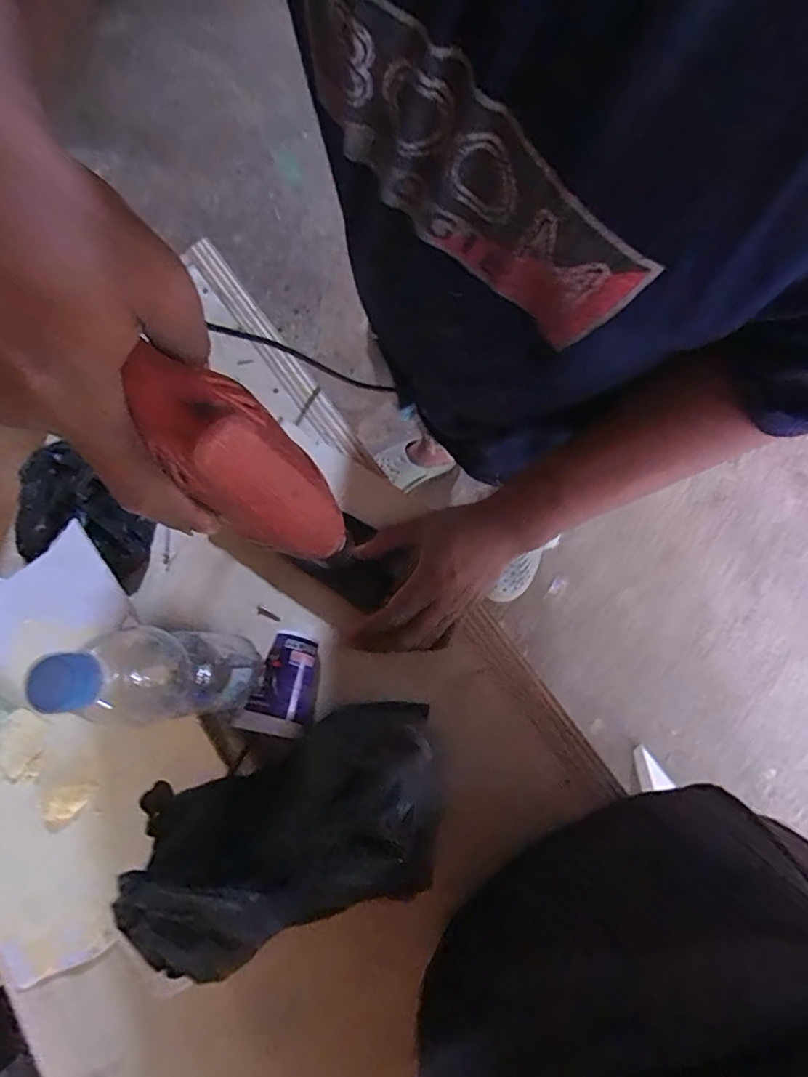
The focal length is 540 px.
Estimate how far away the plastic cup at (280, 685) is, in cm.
47.6
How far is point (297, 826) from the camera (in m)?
0.337
